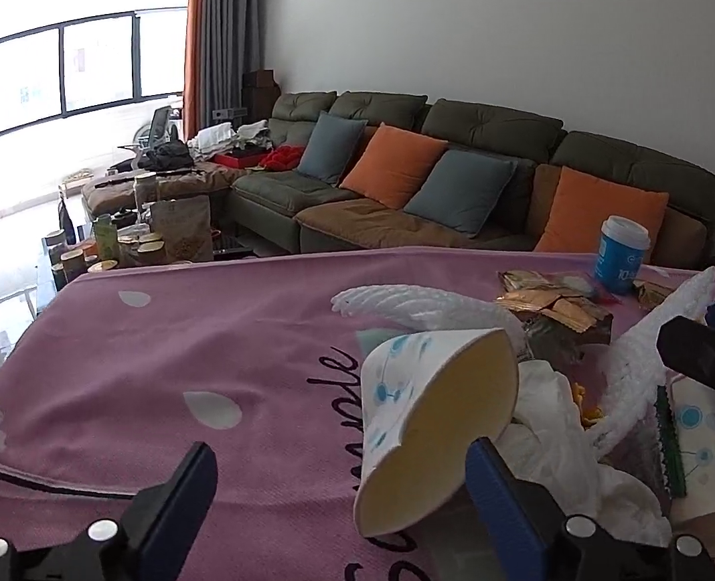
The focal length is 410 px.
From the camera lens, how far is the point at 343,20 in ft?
7.998

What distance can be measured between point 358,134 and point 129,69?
11.794 feet

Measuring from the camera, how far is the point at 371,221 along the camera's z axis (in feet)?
5.204

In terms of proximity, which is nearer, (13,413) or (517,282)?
(13,413)

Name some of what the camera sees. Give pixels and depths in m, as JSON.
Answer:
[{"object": "crushed paper cup", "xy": [437, 428], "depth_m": 0.137}, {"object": "pink tablecloth", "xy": [149, 388], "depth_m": 0.219}]

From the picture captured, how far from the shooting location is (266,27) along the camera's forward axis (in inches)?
124.61

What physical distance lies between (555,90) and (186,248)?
1.614 metres

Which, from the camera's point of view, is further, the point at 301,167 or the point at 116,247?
the point at 301,167

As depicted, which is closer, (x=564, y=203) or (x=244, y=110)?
(x=564, y=203)

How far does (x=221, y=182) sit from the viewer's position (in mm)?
2242

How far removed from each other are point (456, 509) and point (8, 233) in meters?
4.198

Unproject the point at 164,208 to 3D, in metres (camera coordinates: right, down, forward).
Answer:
(-0.508, -0.229, 0.999)

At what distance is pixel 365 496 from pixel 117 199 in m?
2.189

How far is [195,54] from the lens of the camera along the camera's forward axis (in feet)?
9.701

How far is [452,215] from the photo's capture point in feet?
5.105

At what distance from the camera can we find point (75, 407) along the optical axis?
195 millimetres

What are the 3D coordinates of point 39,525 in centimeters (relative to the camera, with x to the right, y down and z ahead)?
(-14.8, 10.3, 12.4)

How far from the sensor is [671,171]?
1122mm
